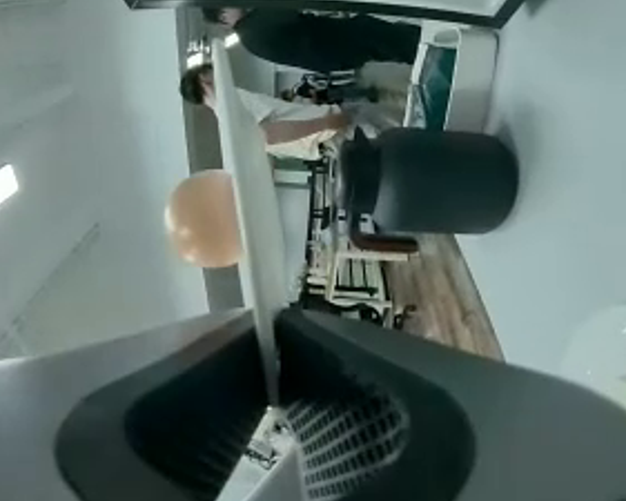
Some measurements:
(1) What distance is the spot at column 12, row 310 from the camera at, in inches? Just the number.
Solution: 91.0
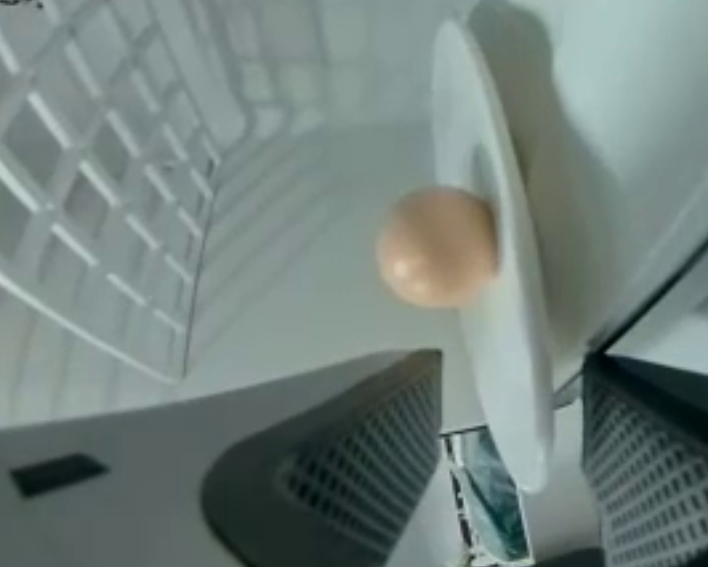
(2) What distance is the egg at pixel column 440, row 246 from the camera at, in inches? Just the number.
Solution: 4.7
